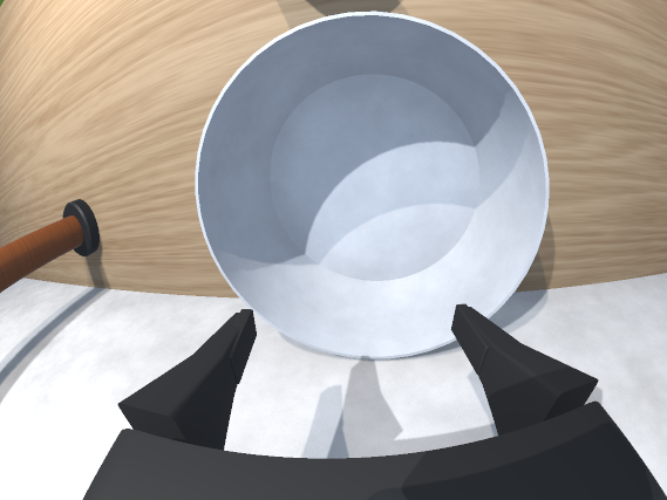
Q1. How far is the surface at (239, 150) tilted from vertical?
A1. Around 11 degrees.

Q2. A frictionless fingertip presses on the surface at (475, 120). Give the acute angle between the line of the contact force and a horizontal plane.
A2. Around 19 degrees.

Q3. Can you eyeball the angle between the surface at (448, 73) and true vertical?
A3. Around 12 degrees.

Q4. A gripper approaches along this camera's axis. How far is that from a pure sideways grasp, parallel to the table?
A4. Around 65 degrees.

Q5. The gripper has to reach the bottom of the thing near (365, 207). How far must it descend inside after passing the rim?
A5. Around 0.089 meters.

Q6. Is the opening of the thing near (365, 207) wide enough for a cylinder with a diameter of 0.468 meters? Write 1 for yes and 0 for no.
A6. 0

